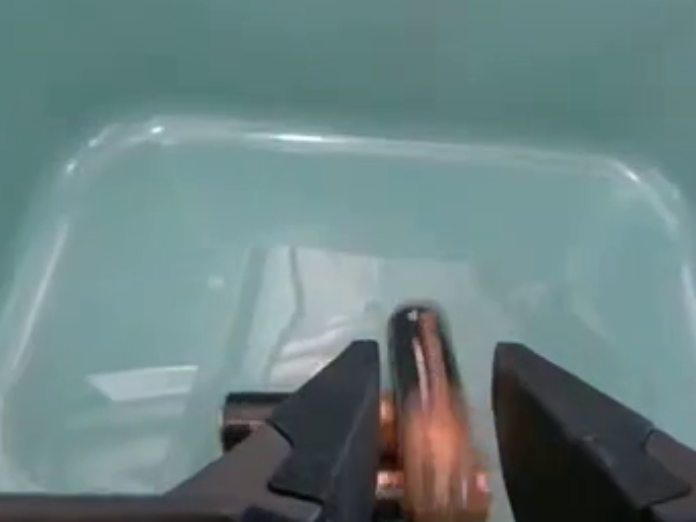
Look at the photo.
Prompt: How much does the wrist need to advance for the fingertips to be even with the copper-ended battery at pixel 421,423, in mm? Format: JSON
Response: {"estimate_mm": 9}

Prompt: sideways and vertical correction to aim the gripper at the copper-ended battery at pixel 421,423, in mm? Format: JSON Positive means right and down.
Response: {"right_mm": -2, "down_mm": 15}

